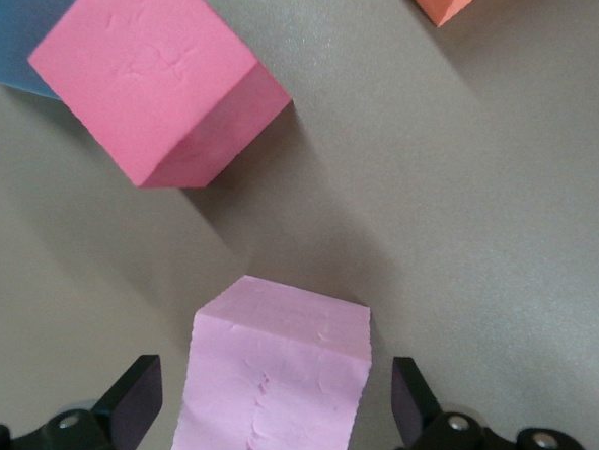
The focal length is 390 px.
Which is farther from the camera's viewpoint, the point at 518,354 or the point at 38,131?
the point at 38,131

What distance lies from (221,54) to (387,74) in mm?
82

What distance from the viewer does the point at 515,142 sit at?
0.169 meters

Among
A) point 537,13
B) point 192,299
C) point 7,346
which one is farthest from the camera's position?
point 7,346

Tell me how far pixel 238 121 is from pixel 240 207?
0.166 feet

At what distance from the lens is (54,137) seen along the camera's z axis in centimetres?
20.2

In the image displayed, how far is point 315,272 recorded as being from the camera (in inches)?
7.42

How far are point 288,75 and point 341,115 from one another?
0.030 m

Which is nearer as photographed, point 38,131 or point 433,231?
point 433,231

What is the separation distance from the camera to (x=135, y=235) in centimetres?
20.1

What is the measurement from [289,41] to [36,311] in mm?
196

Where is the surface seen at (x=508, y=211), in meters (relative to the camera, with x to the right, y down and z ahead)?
(0.092, -0.006, 0.172)

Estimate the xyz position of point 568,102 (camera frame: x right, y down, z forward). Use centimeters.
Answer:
(11.3, -5.1, 16.4)

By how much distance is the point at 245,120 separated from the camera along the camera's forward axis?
156mm

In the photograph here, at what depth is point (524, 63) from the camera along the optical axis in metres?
0.165

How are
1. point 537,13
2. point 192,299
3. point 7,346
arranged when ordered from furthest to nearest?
point 7,346 → point 192,299 → point 537,13

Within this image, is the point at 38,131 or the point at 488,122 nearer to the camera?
the point at 488,122

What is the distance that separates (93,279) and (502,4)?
9.18 inches

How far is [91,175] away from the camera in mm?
201

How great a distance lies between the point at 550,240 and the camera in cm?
17.0

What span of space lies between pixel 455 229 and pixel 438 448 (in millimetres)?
105

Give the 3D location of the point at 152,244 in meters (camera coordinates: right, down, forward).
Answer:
(-0.075, 0.010, 0.200)

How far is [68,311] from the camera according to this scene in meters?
0.212
